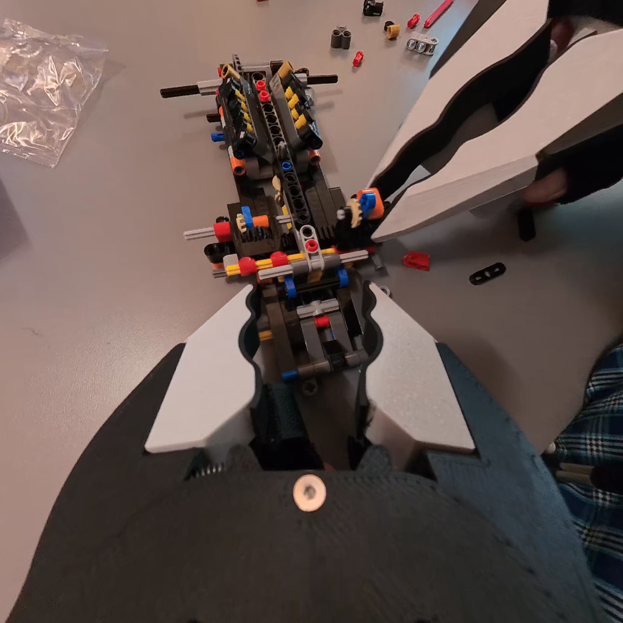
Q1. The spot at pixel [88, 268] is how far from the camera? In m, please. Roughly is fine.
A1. approximately 0.15 meters

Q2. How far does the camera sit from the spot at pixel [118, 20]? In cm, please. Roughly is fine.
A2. approximately 20 centimeters

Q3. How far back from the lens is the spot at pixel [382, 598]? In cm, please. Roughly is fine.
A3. approximately 4 centimeters

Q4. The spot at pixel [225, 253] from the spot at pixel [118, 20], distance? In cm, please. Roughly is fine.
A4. approximately 23 centimeters

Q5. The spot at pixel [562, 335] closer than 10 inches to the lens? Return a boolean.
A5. true

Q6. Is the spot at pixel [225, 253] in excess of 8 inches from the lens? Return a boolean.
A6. false

